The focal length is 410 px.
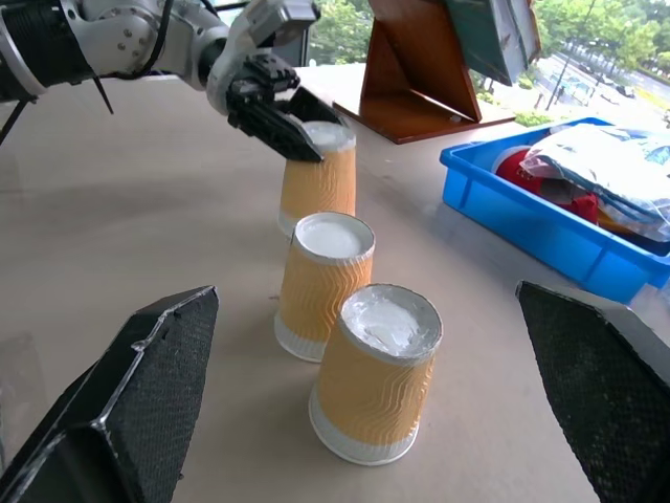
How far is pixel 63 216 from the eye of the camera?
0.376 metres

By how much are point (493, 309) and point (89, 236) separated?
1.167 ft

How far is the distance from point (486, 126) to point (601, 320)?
2.265ft

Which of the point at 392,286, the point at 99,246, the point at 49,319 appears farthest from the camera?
the point at 99,246

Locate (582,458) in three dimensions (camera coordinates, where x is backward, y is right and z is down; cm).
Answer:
(-7.5, 4.7, 3.8)

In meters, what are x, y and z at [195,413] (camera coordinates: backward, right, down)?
(-0.085, -0.028, 0.034)

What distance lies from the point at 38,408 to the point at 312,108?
298 mm

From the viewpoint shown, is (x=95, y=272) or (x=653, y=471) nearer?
(x=653, y=471)

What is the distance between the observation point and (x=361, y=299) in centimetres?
22.0

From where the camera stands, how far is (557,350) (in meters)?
0.085

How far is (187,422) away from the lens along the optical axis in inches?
3.19

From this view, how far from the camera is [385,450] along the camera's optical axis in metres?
0.227

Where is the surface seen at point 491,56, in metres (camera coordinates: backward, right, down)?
(-0.508, 0.203, -0.243)

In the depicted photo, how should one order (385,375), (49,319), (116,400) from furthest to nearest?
(49,319)
(385,375)
(116,400)

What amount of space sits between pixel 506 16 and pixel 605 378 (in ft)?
1.637

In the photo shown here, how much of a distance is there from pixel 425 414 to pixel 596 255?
22.0cm

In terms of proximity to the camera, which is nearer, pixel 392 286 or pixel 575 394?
pixel 575 394

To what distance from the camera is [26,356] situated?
0.860 feet

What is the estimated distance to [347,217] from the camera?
0.913 feet

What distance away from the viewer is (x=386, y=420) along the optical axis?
214 mm

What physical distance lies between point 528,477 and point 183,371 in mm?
237

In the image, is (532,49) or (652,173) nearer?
(652,173)

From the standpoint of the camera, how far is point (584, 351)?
75mm
